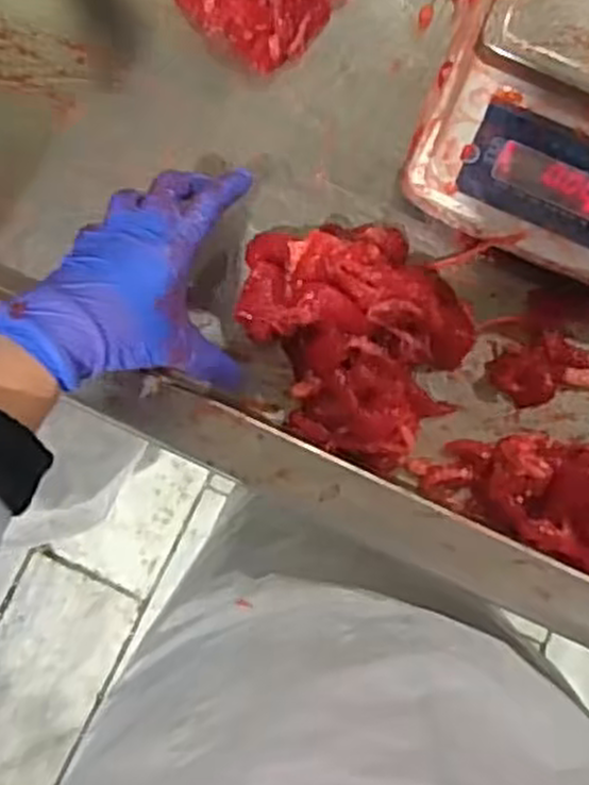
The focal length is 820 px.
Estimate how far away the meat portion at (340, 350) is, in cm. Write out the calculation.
Edge pixels: (377, 224), (378, 473)
Actual size ≈ 16.6 cm
Size in pixels = √((378 − 377)² + (473 − 224)²) = 249 px
Distance from the camera = focal length × actual size / size in pixels = 820 × 16.6 / 249 = 54.7 cm
